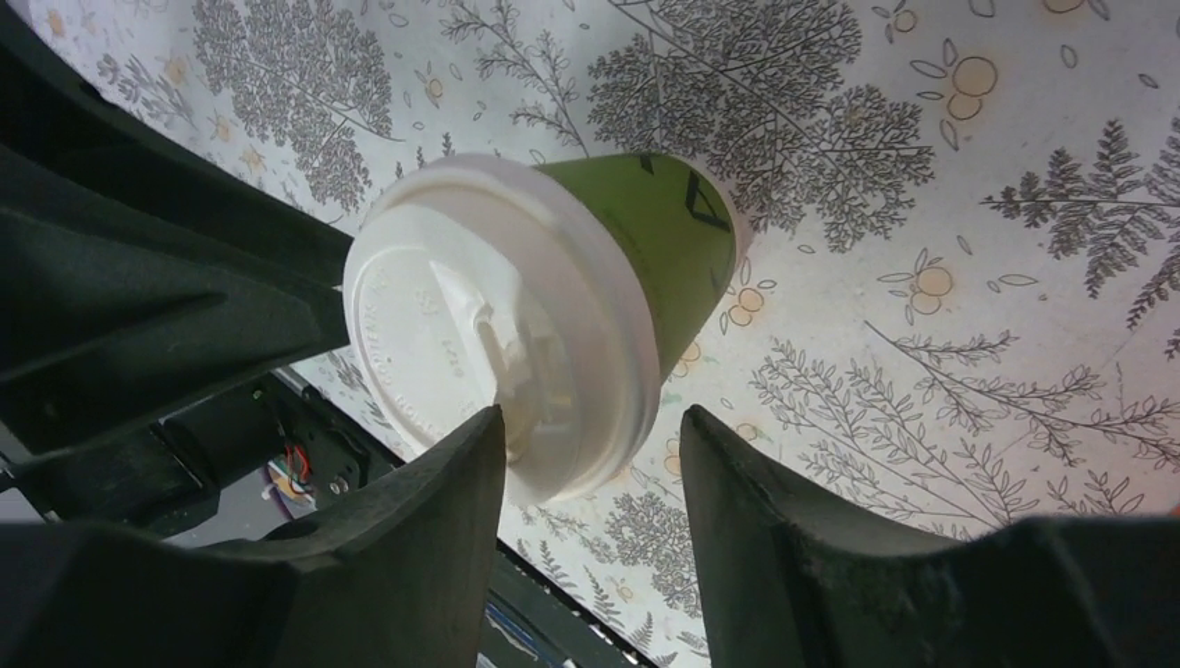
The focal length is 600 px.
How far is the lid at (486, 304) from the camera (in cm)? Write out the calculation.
Actual size ≈ 8.3 cm
Endpoints: (417, 173), (587, 492)
Size in the image = √((587 − 417)² + (492 − 173)²) = 361 px
Depth = focal length × actual size / size in the image = 600 × 8.3 / 361 = 13.8 cm
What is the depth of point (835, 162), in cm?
19.2
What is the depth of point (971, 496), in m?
0.212
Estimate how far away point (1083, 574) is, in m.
0.031
